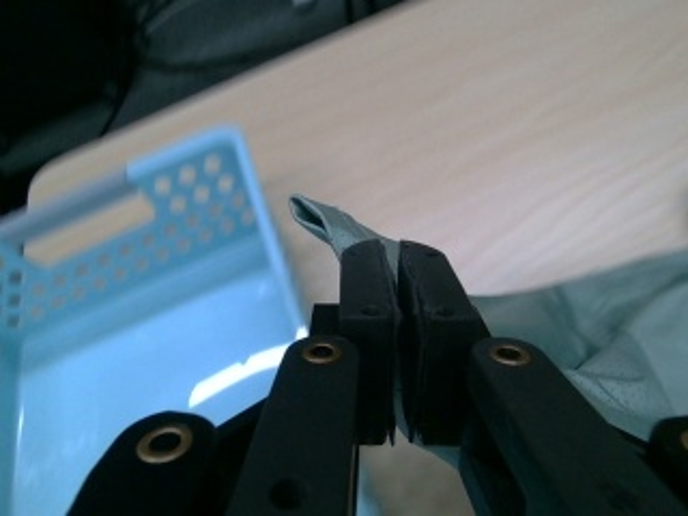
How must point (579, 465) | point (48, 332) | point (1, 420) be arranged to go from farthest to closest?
1. point (48, 332)
2. point (1, 420)
3. point (579, 465)

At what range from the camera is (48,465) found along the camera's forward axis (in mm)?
260

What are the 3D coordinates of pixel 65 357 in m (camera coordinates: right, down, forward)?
(-0.175, 0.063, 0.293)

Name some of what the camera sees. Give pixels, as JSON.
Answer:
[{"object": "T-shirt", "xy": [330, 224]}]

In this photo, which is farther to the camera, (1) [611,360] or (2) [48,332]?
(2) [48,332]

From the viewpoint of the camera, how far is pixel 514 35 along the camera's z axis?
35.1cm

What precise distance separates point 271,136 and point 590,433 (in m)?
0.334

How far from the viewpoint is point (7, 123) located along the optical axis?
1.400m

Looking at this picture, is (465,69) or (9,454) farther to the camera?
(465,69)

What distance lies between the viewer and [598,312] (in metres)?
0.234

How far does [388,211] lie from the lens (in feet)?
0.971

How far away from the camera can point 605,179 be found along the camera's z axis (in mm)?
271

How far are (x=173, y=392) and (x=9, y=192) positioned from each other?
1.461 meters

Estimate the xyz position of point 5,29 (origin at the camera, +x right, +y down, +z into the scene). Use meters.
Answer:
(-0.890, -0.603, 1.221)

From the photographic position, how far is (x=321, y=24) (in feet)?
4.886

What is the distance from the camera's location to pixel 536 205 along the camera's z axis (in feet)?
0.897

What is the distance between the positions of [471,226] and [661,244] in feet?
0.324

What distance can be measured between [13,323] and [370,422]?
0.299 metres
